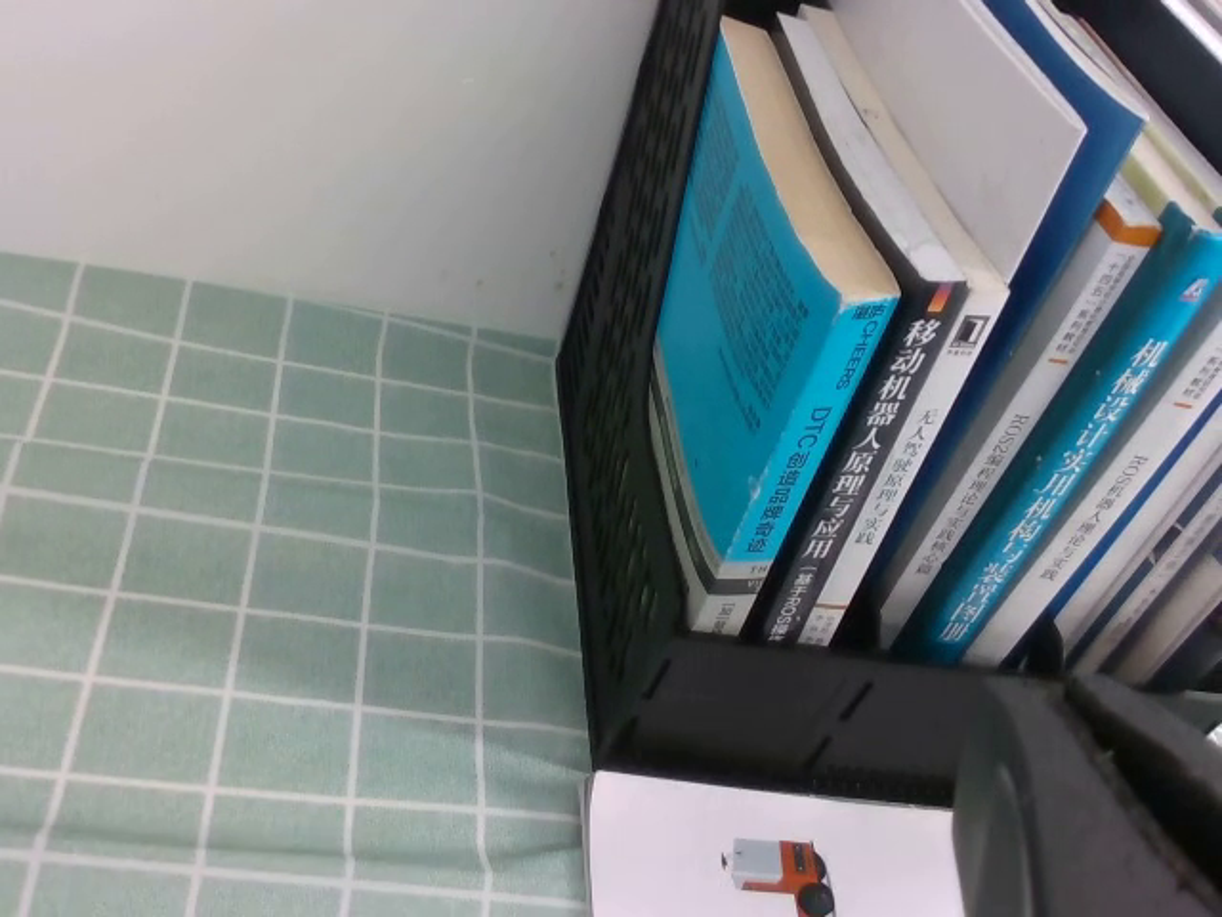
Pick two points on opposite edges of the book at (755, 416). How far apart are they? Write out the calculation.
Actual size ≈ 17.7 cm
Edges: (712, 630), (813, 138)
Size in pixels = √((813 − 712)² + (630 − 138)²) = 502 px
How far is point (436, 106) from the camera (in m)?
0.599
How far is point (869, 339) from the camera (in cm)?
33.5
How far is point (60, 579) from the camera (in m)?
0.490
